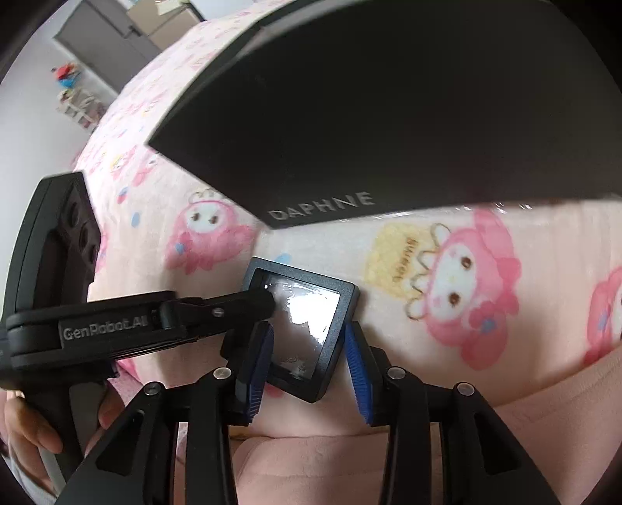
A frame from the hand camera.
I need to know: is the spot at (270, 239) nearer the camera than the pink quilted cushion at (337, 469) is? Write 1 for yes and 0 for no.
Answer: 0
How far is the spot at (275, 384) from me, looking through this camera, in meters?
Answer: Roughly 0.117 meters
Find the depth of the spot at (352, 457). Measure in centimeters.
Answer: Roughly 9.1 centimeters
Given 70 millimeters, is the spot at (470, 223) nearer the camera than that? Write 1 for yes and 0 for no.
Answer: 0
